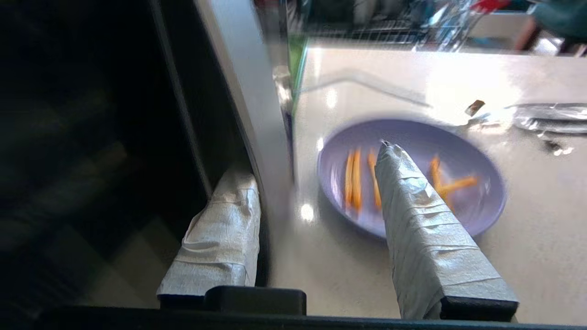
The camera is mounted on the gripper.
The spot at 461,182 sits 33.4 cm from the camera.
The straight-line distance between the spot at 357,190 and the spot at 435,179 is 9.6 cm.
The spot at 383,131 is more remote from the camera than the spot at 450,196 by 6.7 cm.
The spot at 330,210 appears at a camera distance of 32.8 cm.
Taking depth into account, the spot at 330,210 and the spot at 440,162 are 15.5 cm apart.
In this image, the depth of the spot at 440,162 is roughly 36.3 cm.
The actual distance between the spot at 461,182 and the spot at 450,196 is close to 2.4 cm.
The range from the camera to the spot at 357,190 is 33.7 cm.
